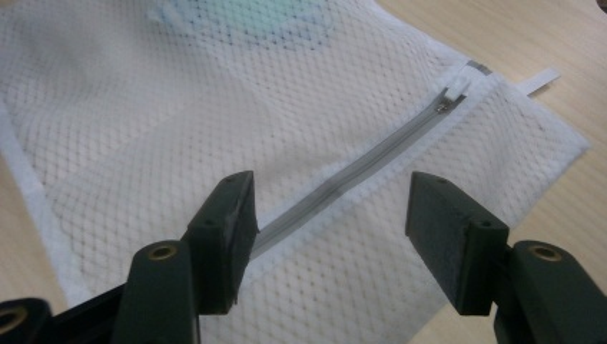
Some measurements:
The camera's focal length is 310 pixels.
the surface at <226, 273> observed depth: 72 millimeters
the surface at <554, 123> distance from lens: 203 millimeters
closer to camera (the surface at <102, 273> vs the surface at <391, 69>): The surface at <102, 273>
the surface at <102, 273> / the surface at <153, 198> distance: 47 millimeters
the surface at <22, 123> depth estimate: 214 millimeters
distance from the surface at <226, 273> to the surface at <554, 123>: 232 millimeters
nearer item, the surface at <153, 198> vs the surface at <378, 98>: The surface at <153, 198>
